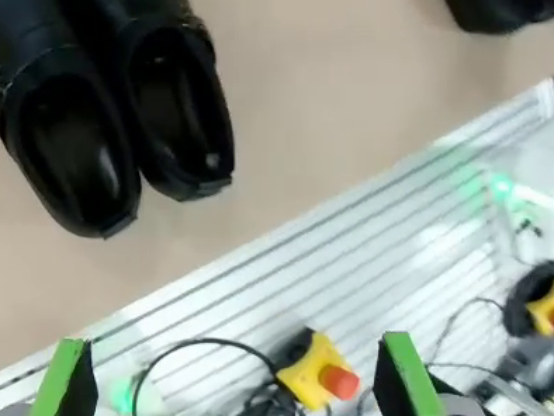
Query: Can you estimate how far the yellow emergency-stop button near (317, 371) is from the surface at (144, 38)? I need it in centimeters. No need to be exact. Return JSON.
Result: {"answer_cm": 47}
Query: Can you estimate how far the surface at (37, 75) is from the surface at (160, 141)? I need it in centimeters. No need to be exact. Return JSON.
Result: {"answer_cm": 9}
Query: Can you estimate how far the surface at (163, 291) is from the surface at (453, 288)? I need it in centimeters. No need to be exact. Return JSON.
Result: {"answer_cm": 48}
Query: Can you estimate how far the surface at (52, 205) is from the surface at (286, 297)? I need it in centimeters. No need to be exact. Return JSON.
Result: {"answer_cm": 41}
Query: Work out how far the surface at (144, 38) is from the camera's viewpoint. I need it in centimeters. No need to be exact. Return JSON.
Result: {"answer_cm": 29}
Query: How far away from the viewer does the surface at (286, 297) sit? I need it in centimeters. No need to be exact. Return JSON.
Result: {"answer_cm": 67}
